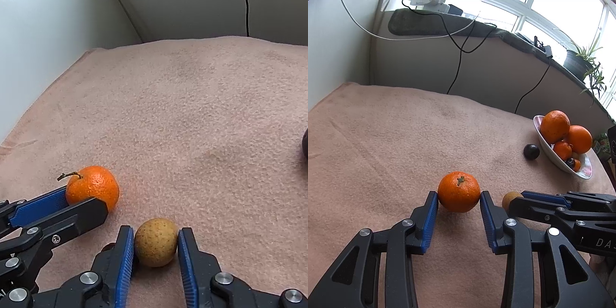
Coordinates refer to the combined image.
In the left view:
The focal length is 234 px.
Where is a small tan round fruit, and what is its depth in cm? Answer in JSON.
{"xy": [155, 242], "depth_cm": 11.8}
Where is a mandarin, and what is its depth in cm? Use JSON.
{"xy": [93, 190], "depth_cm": 14.6}
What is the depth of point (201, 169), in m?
0.155
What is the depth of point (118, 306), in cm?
7.0
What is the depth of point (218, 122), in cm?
17.1
